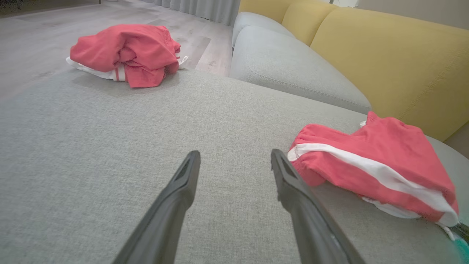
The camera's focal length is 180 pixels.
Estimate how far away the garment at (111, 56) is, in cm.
26.9
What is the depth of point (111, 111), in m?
0.230
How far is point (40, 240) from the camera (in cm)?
12.2
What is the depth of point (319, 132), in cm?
24.5
